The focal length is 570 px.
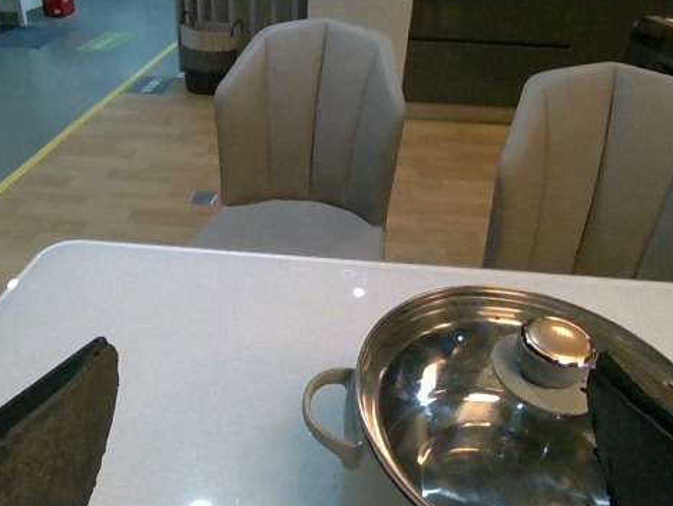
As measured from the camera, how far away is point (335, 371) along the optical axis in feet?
1.412

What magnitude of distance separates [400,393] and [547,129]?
2.876 ft

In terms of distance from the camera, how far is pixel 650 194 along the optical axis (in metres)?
1.181

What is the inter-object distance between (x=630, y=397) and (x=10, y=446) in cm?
8.9

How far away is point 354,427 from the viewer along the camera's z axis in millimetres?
388

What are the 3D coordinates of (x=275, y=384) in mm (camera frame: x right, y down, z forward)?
(-64, 138, 599)

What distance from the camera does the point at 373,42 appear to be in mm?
1350

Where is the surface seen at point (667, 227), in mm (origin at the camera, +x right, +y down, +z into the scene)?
(666, -52, 1189)

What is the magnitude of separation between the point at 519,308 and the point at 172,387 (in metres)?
0.349

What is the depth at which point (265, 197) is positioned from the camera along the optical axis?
160.6 centimetres

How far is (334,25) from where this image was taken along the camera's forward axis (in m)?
1.385

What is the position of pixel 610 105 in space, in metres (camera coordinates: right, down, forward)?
(0.536, -0.289, 1.146)

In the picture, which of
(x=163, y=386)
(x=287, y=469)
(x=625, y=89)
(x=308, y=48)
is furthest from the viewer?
(x=308, y=48)

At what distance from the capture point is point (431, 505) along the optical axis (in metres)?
0.324

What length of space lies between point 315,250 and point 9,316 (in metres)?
0.824

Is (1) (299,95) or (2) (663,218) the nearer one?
(2) (663,218)

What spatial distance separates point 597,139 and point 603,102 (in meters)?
0.073

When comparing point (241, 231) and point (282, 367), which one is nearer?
point (282, 367)

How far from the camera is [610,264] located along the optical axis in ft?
4.161

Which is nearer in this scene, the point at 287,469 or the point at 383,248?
the point at 287,469

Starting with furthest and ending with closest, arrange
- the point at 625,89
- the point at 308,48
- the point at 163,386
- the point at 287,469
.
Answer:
the point at 308,48 > the point at 625,89 > the point at 163,386 > the point at 287,469

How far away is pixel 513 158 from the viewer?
113.6 centimetres

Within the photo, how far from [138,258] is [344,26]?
0.860m
